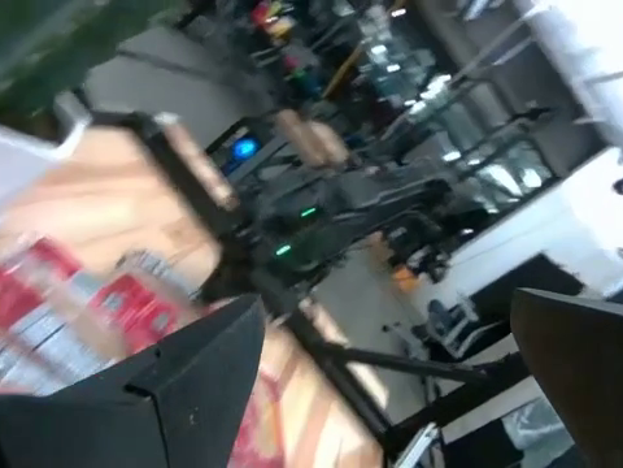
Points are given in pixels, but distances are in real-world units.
dist pixel [583, 212] to pixel [605, 321]?
Just about 5.34 meters.
What's the distance from my viewpoint to pixel [242, 57]?
Maybe 4.41 meters.
How far is pixel [242, 57] away from pixel [305, 126]?
My estimate is 2.68 meters.
If you measured straight from pixel [470, 402] to pixel [79, 60] with a ruler, what would you get?
It comes to 0.72 meters.
In this picture, how far from the camera is pixel [470, 402]?
Approximately 0.71 meters.
